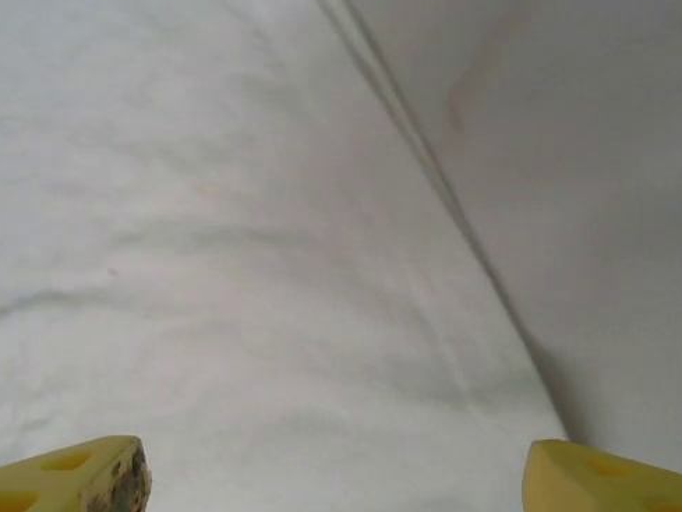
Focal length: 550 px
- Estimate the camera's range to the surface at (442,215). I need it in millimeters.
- 156 millimetres
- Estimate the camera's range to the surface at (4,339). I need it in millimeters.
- 255 millimetres
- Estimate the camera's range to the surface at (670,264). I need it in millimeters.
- 131 millimetres
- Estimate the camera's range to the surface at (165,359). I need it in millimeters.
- 207 millimetres
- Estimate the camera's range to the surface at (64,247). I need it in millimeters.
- 232 millimetres
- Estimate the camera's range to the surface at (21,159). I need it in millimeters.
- 243 millimetres
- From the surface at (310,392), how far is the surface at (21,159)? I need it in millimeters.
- 173 millimetres
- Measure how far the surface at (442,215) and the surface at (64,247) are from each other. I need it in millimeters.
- 166 millimetres
